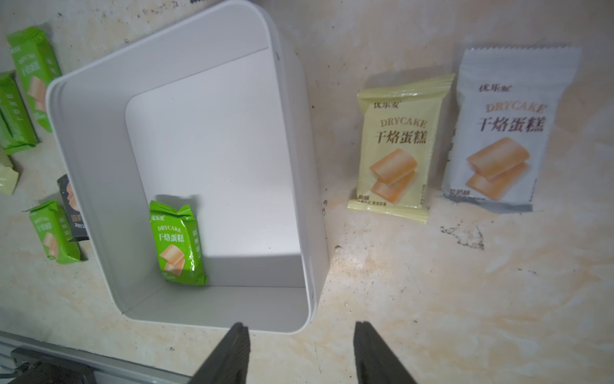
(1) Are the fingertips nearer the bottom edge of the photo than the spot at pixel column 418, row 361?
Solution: no
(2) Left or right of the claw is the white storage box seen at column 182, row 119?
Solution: left
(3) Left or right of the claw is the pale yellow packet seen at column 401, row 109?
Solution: right
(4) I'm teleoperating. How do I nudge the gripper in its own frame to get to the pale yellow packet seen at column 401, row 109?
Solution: right 6.1 cm / up 7.5 cm / forward 8.2 cm
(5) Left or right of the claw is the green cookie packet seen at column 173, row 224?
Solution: left
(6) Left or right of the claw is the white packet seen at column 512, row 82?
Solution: right
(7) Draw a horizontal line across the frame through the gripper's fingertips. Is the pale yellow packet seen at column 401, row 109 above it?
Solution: yes
